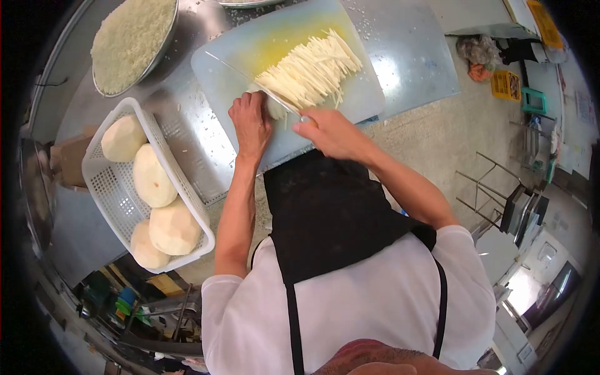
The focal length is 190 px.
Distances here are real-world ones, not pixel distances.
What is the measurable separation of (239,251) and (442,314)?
36.5 cm

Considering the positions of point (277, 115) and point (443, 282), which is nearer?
point (443, 282)

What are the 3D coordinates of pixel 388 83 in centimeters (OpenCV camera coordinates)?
(21.2, -28.4, 43.8)

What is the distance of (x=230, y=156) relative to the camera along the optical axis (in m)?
0.456

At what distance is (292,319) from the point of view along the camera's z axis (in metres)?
0.166

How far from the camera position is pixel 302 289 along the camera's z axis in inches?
7.63

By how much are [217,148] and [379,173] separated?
387 mm

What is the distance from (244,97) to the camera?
1.091 feet

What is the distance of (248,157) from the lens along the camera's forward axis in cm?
36.1

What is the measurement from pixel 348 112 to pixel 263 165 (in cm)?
24.3

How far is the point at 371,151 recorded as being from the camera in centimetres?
29.6

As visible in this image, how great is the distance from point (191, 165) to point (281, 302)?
0.430m

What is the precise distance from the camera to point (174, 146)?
41.0cm

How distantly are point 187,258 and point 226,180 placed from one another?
248 millimetres

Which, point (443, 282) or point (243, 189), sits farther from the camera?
point (243, 189)

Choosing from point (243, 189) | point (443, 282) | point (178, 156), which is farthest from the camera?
point (178, 156)

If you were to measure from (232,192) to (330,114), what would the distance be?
0.241 metres

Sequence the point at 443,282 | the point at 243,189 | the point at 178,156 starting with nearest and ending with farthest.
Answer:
the point at 443,282 < the point at 243,189 < the point at 178,156

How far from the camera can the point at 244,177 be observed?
0.367 metres

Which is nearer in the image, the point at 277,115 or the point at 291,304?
the point at 291,304

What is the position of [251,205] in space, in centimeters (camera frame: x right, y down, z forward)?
(-12.4, 3.7, 38.9)

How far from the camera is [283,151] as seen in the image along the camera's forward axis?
45.1 cm

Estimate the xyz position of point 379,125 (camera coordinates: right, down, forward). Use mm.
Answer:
(509, -459, 1306)
